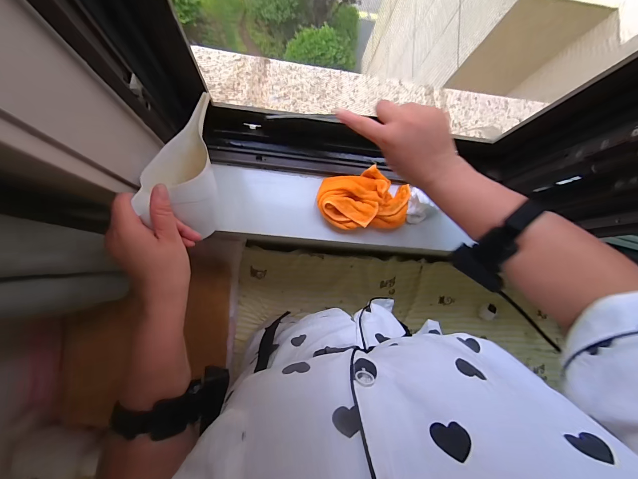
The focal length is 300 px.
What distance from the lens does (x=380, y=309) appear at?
1.492 ft

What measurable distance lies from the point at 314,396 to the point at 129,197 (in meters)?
0.270

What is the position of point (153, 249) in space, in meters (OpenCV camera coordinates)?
(-0.168, 0.010, 0.299)

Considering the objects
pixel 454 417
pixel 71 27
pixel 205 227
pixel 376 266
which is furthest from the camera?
pixel 376 266

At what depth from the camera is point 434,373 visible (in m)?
0.231

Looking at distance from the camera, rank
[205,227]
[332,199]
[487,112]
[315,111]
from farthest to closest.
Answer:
[487,112] > [315,111] > [332,199] > [205,227]

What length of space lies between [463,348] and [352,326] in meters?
0.147

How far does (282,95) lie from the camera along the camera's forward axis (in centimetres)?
56.7

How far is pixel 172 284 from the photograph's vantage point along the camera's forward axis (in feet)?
1.013

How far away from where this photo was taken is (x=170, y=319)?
30.8 centimetres

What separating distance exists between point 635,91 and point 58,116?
0.605 metres

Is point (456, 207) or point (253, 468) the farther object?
point (456, 207)

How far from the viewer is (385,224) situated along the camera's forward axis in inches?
19.76

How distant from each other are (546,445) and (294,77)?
62.4cm

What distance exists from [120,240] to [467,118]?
0.652 meters

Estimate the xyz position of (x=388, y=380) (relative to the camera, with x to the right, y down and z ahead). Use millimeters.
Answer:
(54, 109, 229)

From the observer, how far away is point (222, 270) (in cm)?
78.3

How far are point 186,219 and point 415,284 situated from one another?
73.2 cm

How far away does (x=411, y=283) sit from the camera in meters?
0.919

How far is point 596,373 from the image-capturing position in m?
0.247

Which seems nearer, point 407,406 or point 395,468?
point 395,468

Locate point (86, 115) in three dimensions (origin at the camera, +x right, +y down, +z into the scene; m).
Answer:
(-0.233, -0.124, 0.297)

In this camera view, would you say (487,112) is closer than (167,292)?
No
